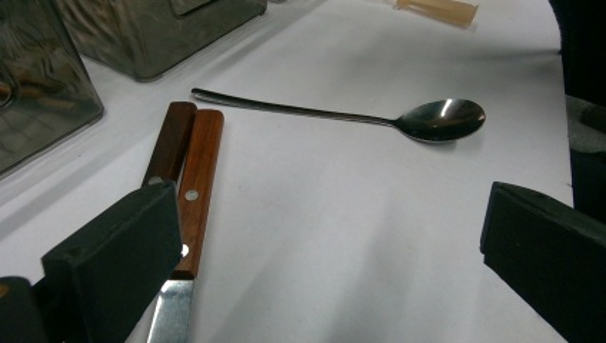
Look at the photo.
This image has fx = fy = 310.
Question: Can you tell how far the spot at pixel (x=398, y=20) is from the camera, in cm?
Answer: about 31.3cm

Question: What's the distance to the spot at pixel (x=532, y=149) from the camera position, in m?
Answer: about 0.206m

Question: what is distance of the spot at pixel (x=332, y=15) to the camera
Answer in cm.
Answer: about 30.5cm

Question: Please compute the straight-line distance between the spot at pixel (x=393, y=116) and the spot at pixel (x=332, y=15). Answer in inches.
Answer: about 6.0in

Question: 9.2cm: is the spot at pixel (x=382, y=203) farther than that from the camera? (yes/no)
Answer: yes

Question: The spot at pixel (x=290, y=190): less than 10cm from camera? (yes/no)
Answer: no

